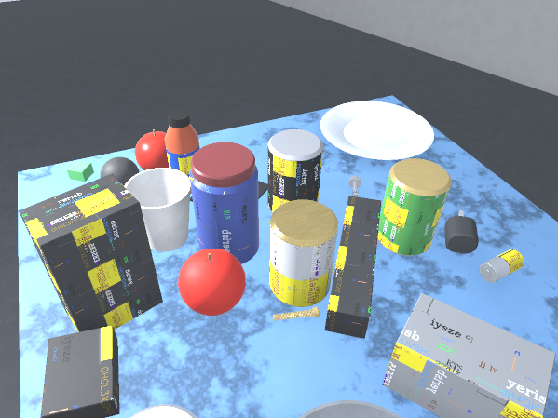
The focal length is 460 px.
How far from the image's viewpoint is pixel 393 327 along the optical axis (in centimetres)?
52.6

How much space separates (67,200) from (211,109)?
7.806ft

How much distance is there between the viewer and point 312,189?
2.071 feet

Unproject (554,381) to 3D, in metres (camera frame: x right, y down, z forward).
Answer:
(0.286, 0.179, 0.480)

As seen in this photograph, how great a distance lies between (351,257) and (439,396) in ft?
0.590

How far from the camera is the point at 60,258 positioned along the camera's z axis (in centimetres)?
41.8

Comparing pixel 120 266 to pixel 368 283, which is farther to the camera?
pixel 368 283

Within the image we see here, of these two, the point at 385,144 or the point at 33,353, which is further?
the point at 385,144

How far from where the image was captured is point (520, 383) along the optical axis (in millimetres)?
397

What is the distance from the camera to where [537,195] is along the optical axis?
2.173 m

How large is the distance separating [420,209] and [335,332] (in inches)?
7.02

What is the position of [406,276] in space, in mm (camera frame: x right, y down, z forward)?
(162, 85, 585)

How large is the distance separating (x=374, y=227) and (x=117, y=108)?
2475 mm

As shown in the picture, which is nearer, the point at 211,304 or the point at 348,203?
the point at 211,304

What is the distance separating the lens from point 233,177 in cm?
49.8

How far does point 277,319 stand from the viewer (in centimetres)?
52.4

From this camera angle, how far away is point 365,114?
880 mm

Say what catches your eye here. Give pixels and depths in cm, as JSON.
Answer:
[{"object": "plate", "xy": [376, 130], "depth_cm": 84.2}, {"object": "box", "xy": [96, 253], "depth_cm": 44.2}, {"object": "cup", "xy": [167, 218], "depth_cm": 56.1}, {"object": "can", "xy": [293, 167], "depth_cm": 59.5}]
